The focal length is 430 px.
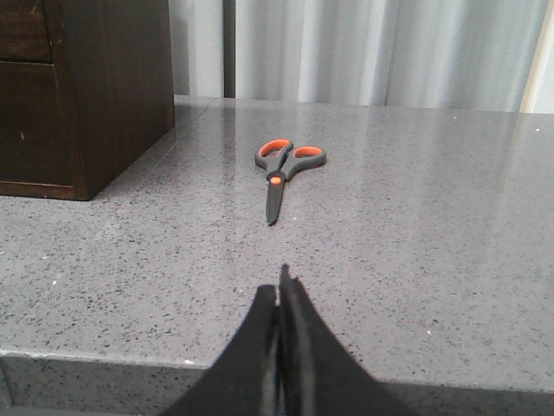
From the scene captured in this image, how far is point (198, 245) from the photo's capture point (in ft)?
1.045

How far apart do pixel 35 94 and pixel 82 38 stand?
0.185 feet

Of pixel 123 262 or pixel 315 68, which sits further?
pixel 315 68

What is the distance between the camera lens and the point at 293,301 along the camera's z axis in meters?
0.101

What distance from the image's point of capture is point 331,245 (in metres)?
0.327

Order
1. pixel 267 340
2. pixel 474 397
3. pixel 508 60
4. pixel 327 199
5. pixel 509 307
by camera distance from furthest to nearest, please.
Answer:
1. pixel 508 60
2. pixel 327 199
3. pixel 509 307
4. pixel 474 397
5. pixel 267 340

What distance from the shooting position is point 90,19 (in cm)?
34.6

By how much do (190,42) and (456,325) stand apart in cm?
65.5

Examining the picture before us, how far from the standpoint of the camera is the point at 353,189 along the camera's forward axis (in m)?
0.429

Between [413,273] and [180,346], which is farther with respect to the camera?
[413,273]

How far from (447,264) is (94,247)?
25.1 cm

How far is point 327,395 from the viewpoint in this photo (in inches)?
2.64

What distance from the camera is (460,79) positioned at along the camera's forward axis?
75.8 cm

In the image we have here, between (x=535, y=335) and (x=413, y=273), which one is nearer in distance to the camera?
(x=535, y=335)

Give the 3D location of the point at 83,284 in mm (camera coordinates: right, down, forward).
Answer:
(-120, 47, 271)

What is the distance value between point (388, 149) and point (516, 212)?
0.614 ft

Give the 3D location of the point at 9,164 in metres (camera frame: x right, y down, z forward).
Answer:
(-0.222, -0.036, 0.361)

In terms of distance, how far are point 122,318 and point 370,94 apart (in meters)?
0.629

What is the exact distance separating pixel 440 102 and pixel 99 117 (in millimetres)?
603

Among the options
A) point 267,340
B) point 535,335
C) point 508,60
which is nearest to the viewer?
point 267,340

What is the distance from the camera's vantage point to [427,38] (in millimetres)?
730

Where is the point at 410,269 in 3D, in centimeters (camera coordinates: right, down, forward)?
(9.3, 4.3, 30.4)

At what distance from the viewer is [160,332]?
237mm
